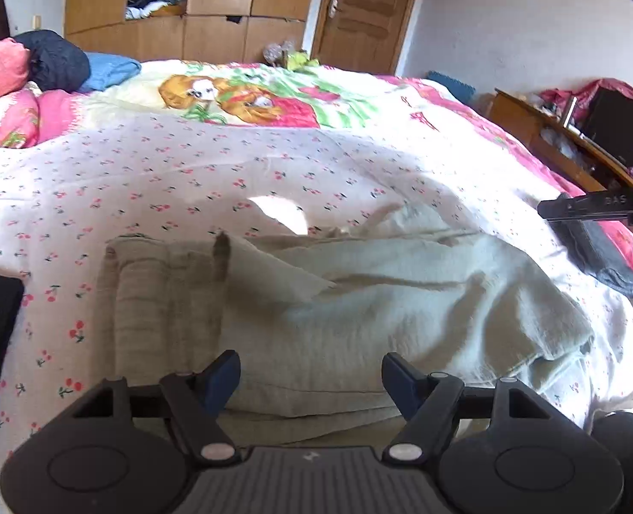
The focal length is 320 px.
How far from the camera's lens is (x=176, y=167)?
1.125 ft

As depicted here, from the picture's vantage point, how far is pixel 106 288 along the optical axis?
201 millimetres

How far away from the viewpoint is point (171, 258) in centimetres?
20.1

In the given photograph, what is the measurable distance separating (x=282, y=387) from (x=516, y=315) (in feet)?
0.566

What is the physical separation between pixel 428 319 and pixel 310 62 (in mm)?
2100

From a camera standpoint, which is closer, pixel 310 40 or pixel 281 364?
pixel 281 364

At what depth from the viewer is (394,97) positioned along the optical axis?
0.819 m

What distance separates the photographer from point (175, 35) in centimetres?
156.9

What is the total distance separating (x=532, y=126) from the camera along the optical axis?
4.250ft

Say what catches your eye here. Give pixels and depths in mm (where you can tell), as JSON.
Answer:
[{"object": "folded dark grey garment", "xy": [599, 256]}, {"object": "cherry-print bed sheet", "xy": [180, 191], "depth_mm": 301}, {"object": "wooden cabinet", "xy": [565, 140], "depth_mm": 1146}]

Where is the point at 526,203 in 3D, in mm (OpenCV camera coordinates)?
(406, -111, 517)

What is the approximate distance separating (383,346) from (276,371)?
0.196 feet

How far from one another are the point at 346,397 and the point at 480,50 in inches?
109.99

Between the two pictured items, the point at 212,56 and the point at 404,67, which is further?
the point at 404,67

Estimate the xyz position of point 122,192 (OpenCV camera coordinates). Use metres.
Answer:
(-0.206, -0.073, 0.291)

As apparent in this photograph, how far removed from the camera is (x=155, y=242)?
0.199 meters

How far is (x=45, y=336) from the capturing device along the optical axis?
0.161 meters

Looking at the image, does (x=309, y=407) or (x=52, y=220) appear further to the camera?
(x=52, y=220)
